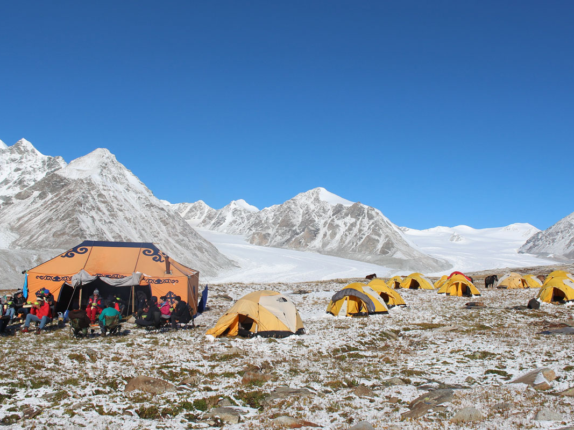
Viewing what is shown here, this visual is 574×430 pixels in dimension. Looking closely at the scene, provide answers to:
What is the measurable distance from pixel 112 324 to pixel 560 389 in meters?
15.3

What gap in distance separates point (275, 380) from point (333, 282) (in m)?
39.8

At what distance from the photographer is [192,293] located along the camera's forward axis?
25319mm

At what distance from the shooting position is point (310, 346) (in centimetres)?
1662

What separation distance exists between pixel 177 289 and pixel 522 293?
27023 mm

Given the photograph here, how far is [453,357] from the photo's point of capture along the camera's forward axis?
14.6 meters

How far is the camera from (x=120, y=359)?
45.6 ft

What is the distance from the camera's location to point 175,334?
18578 mm

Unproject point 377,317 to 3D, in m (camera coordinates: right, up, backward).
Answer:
(5.06, -5.68, -24.44)

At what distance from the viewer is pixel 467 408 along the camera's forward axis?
8854 mm

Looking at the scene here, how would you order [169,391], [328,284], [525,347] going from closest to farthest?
[169,391]
[525,347]
[328,284]

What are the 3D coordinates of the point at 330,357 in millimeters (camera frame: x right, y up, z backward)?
(1483, -4827, -15093)

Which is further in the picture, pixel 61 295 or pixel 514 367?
pixel 61 295

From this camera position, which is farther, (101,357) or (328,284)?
(328,284)

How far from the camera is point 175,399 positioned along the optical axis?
10390 millimetres

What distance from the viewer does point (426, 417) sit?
28.8 ft

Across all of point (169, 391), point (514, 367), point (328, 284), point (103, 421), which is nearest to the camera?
point (103, 421)

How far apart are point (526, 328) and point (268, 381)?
1360 centimetres

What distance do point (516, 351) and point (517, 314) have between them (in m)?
10.6

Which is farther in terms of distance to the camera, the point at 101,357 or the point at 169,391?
the point at 101,357

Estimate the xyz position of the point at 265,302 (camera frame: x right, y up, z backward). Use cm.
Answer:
(-86, -368, -1881)

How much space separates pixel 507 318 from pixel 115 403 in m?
20.0

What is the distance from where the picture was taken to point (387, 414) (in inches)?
364
